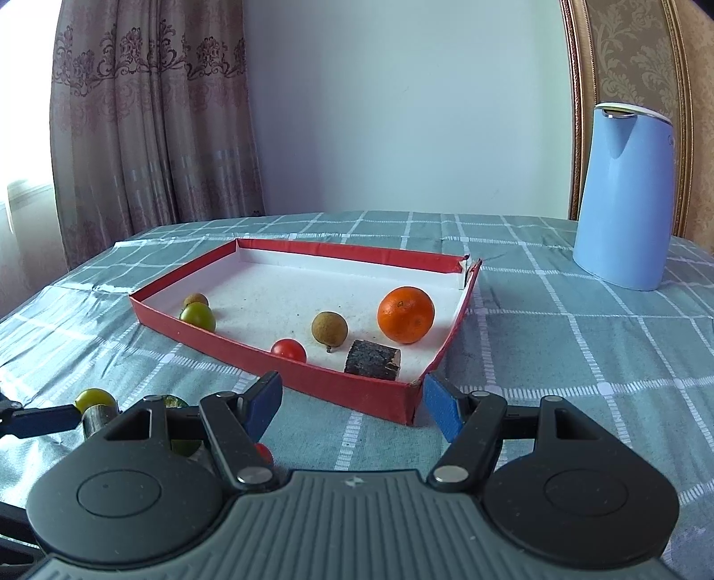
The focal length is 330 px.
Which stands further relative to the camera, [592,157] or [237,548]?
[592,157]

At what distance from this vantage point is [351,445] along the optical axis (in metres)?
0.183

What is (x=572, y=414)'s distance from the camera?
0.234 feet

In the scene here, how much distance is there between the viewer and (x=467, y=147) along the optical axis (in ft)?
3.146

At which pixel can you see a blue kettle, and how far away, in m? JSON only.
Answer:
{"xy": [625, 196], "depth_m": 0.290}

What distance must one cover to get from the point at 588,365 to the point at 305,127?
125.7 centimetres

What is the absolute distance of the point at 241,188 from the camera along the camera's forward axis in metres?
1.347

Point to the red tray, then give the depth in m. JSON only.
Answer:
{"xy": [312, 379], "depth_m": 0.206}

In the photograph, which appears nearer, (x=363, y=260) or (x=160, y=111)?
(x=363, y=260)

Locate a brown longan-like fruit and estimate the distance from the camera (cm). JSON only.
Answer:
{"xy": [329, 328], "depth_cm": 25.7}

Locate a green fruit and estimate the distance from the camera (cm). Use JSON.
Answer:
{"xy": [197, 316], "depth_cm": 27.4}

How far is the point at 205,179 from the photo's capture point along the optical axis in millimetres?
1179

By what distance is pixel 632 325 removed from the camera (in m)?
0.245

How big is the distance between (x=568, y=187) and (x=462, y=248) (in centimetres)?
70.8

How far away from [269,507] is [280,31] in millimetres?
1491

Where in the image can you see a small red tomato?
(289, 350)

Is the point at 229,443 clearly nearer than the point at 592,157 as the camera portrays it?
Yes

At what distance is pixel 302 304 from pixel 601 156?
41.1cm

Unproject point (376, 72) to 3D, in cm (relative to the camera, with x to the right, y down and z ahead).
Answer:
(7.9, -77.8, 96.3)

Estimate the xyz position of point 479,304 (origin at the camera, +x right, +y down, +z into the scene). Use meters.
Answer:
(0.123, 0.007, 0.313)

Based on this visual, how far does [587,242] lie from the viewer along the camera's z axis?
36.4 cm

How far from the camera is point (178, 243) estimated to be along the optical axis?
581 millimetres
